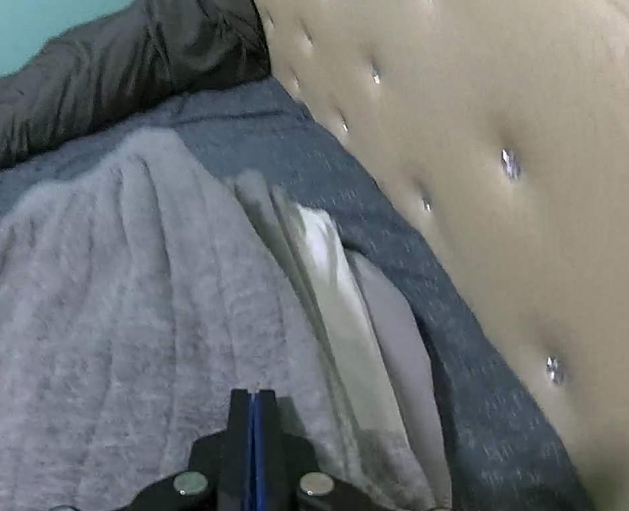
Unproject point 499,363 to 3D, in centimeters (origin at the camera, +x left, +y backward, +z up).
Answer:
(-14.6, -28.5, -7.8)

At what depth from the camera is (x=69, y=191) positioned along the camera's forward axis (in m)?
0.212

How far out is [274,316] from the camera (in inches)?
5.55

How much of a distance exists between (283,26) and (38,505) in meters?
0.680

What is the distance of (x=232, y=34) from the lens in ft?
2.251

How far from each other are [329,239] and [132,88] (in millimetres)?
666

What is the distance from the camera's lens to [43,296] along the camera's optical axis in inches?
6.07

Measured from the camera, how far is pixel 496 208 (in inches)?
10.49

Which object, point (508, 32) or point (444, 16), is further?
point (444, 16)

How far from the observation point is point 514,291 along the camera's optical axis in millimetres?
267

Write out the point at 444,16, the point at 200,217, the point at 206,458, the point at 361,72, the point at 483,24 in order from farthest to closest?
the point at 361,72 > the point at 444,16 > the point at 483,24 > the point at 200,217 > the point at 206,458

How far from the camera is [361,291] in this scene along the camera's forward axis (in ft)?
0.932

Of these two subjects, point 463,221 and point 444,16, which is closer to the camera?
point 444,16

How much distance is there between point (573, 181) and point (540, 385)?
14.8 cm

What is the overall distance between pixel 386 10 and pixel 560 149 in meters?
0.204

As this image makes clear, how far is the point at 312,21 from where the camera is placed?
0.474m

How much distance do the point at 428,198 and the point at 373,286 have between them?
0.392 feet

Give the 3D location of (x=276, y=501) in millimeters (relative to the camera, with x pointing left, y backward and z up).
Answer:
(6, -73, -51)

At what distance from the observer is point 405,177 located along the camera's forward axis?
39.3 cm

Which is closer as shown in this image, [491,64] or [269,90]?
[491,64]

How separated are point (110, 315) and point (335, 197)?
1.110 feet

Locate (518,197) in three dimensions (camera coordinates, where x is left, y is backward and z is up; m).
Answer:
(-0.134, -0.240, 0.040)

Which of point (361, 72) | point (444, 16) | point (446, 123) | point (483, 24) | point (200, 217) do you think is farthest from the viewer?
point (361, 72)
